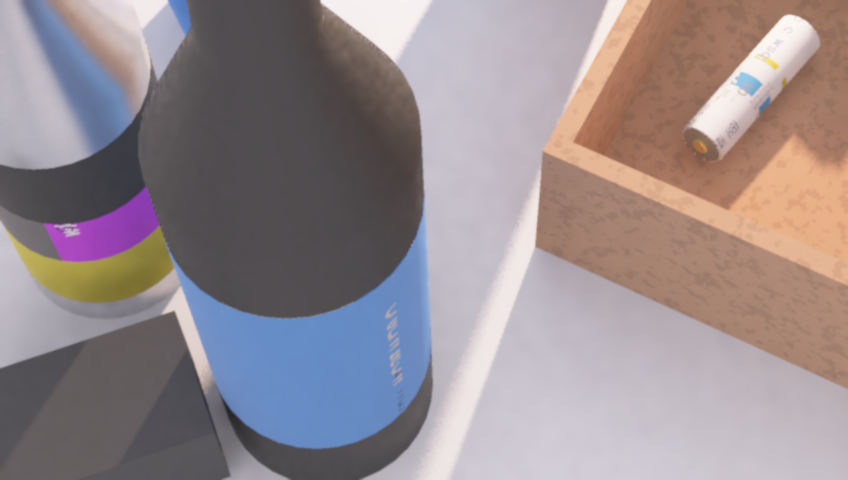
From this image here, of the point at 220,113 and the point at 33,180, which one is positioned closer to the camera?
the point at 220,113

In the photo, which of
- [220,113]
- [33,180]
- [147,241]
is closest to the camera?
[220,113]

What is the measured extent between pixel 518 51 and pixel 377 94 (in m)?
0.26

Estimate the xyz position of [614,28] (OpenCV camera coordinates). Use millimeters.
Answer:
(67, -74, 611)

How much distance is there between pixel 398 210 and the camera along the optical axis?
0.46 m

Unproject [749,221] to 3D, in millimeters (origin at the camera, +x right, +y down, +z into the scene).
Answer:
(107, -6, 578)

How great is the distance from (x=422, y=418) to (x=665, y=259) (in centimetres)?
10.3

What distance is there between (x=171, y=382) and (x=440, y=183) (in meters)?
0.14

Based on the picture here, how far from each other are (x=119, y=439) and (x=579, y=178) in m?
0.18

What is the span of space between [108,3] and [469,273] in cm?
18.8

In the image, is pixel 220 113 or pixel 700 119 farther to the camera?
pixel 700 119

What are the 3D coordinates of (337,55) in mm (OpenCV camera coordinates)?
(-21, -45, 427)

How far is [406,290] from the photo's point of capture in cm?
51.1

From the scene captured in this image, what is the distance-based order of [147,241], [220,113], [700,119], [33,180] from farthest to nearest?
[700,119] → [147,241] → [33,180] → [220,113]

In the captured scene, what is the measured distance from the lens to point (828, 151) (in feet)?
2.20

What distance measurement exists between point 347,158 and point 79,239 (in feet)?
0.59

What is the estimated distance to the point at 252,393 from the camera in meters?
0.55

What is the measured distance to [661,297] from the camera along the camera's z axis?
0.64 m

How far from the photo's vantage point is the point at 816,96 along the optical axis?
68.1 centimetres

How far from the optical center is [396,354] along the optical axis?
54.1cm

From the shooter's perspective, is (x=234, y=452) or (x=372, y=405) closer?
(x=372, y=405)

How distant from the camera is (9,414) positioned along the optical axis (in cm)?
58.4

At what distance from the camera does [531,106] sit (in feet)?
2.25
